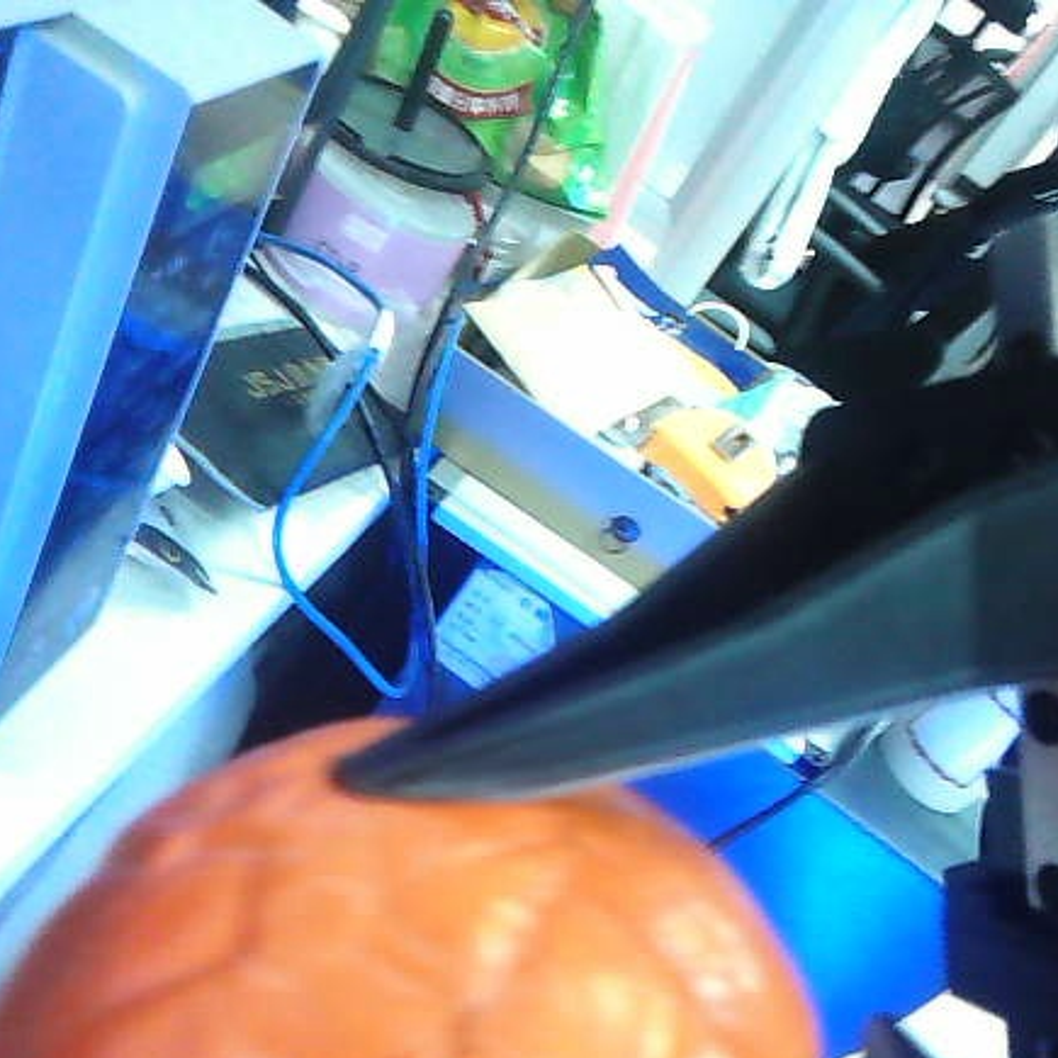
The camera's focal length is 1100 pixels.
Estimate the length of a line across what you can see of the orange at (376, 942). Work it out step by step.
Actual span ≈ 5.9 cm
Edges: (35, 942), (779, 942)
Span in the image = 779 - 35 = 744 px
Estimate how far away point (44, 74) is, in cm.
22.9
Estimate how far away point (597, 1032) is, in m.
0.075
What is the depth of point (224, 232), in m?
0.302
